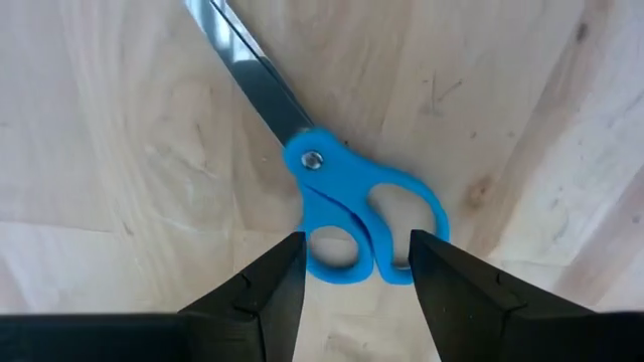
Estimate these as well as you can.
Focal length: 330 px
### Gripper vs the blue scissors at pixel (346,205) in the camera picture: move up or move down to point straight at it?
Up.

